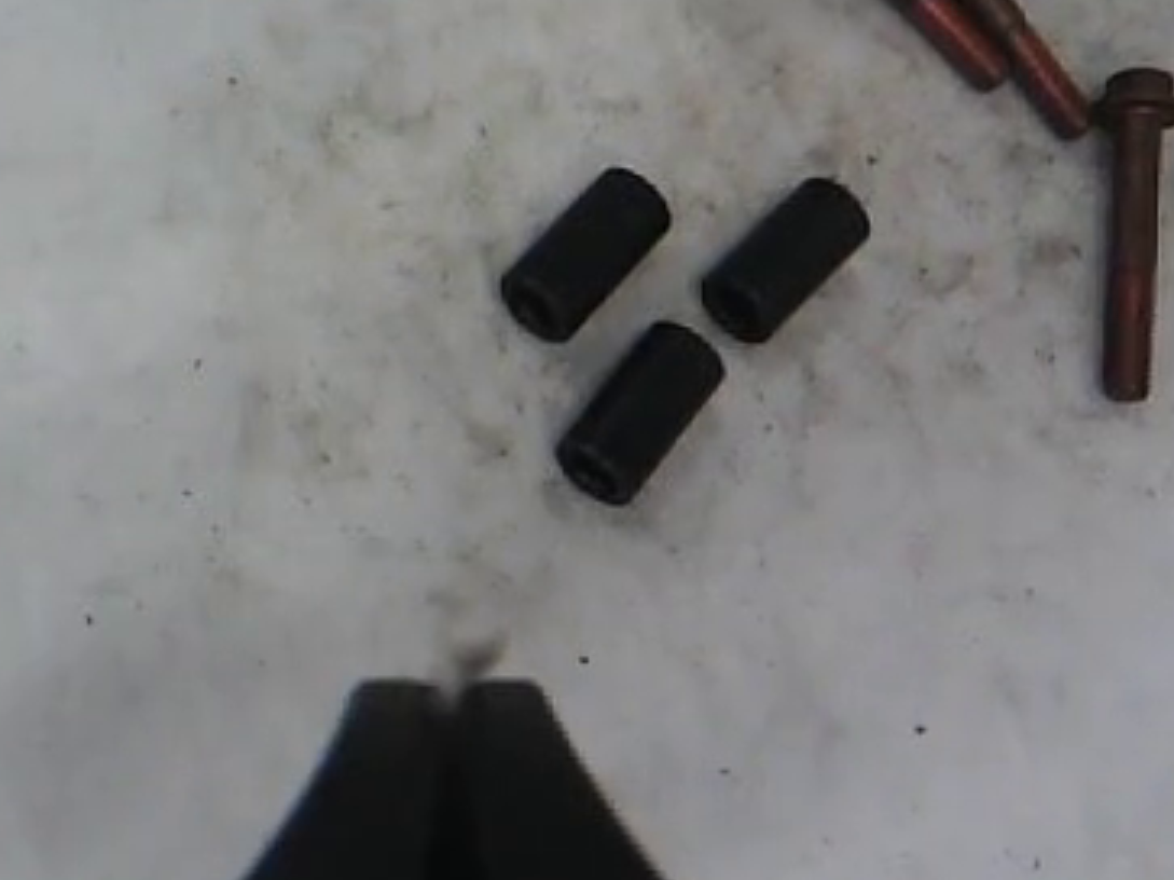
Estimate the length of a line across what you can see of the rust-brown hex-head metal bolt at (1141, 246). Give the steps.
Physical size: about 7.3 cm
Endpoints: (1141, 69), (1141, 399)
Size in the image = 399 - 69 = 330 px
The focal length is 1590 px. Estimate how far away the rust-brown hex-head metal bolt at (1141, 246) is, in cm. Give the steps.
Distance = focal length * physical size / size in the image = 1590 * 7.3 / 330 = 35.2 cm
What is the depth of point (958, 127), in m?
0.352
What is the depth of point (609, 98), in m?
0.330
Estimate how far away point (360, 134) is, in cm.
31.2
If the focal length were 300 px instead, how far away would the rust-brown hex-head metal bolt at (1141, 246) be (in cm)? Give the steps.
Distance = focal length * physical size / size in the image = 300 * 7.3 / 330 = 6.6 cm
